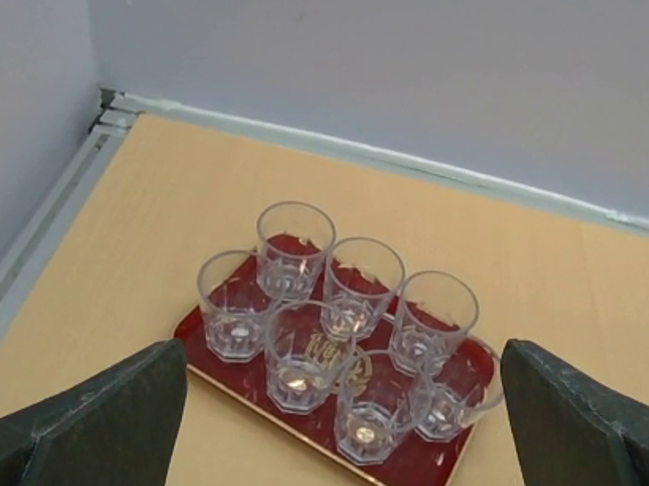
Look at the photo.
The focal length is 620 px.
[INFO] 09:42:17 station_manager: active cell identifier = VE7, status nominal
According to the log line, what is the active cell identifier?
The active cell identifier is VE7.
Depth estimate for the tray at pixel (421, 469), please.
around 0.447 m
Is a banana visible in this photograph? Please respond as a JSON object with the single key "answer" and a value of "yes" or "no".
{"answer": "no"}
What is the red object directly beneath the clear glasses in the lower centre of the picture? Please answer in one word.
Tray
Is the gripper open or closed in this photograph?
The gripper is open.
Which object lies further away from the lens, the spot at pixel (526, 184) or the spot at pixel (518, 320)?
the spot at pixel (526, 184)
